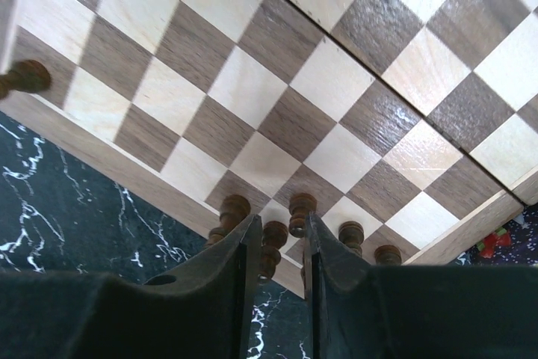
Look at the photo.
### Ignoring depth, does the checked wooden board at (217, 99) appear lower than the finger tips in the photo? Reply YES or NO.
NO

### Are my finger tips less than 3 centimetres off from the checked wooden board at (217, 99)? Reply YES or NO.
NO

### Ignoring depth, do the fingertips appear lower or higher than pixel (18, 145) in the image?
lower

